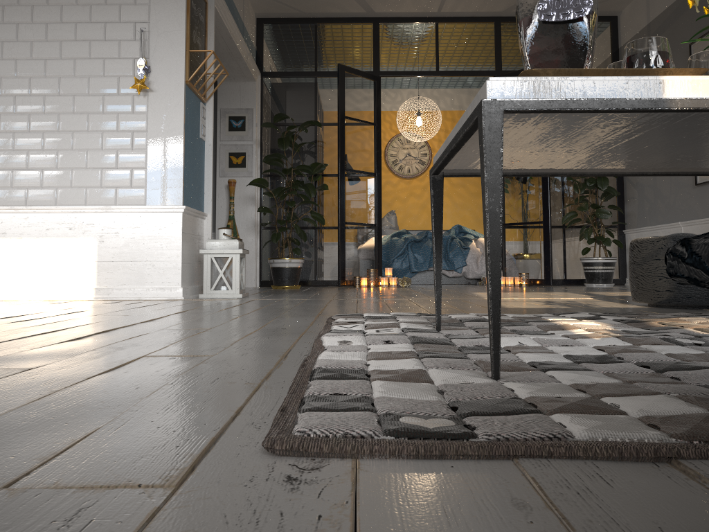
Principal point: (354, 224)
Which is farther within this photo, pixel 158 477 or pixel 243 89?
pixel 243 89

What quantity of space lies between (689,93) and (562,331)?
831mm

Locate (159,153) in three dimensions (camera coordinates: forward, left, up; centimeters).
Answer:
(392, 125, 45)

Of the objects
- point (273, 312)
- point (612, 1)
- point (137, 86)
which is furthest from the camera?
point (612, 1)

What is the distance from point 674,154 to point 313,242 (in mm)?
5397

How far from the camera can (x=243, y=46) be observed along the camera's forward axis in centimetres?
586

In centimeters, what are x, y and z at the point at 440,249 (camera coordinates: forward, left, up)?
(168, -24, -7)

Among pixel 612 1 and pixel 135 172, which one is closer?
pixel 135 172

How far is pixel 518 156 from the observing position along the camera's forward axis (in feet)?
4.78

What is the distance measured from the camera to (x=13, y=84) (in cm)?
396

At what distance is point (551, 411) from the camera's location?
744 mm

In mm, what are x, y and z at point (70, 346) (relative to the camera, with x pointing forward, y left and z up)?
(1535, 712, -307)

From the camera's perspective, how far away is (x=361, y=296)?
14.0 feet

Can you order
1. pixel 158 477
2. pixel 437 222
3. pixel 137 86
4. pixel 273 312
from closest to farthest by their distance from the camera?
1. pixel 158 477
2. pixel 437 222
3. pixel 273 312
4. pixel 137 86

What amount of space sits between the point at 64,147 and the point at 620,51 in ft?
18.9

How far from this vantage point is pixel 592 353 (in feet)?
4.17

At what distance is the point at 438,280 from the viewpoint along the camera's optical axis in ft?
5.50

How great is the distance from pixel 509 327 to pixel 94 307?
2.26m

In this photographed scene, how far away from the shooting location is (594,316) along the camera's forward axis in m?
2.09

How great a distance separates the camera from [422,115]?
28.2 feet

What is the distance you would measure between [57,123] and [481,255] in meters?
4.76

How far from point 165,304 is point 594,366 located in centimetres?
270

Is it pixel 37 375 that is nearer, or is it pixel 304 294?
pixel 37 375
